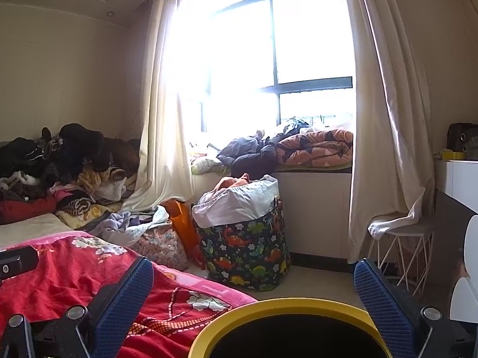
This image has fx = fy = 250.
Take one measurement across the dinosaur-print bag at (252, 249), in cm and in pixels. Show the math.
True size: about 49.9 cm
Endpoints: (205, 262), (285, 240)
Apparent size = sqrt((285 - 205)^2 + (262 - 240)^2) = 83 px
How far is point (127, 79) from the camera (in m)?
2.440
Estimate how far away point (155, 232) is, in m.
1.515
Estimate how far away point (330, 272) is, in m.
1.494
